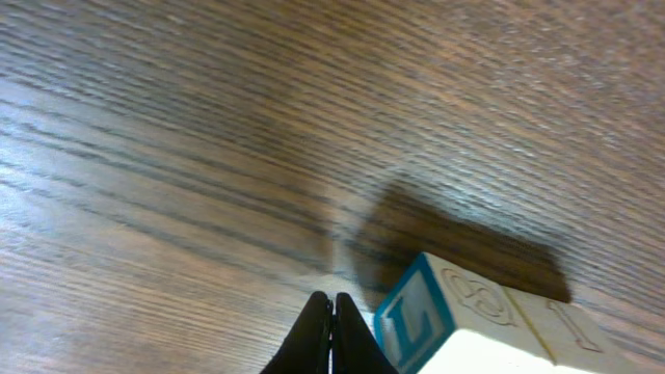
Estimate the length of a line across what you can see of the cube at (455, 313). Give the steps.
Real size ≈ 4.1 cm
Edge pixels: (376, 313), (520, 313)
Size in pixels = 520 - 376 = 144 px
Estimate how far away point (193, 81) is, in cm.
7.9
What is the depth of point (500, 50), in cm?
7.9
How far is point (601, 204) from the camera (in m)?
0.098
